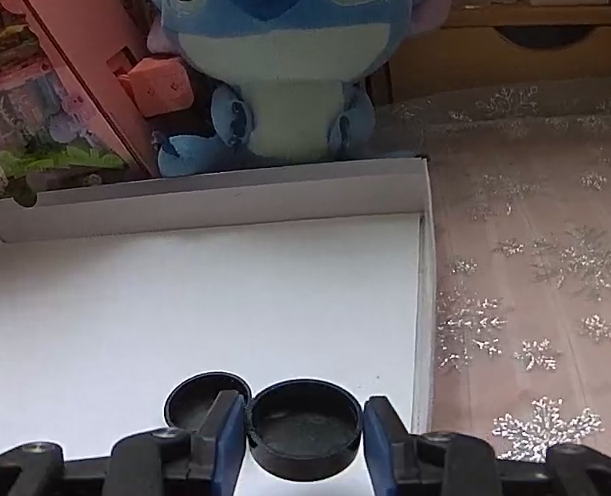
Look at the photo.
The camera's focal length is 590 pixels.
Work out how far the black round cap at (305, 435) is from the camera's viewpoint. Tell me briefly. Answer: It's 15.1 centimetres away.
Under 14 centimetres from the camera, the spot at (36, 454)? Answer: Yes.
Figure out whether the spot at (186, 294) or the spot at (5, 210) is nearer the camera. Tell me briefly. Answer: Going with the spot at (186, 294).
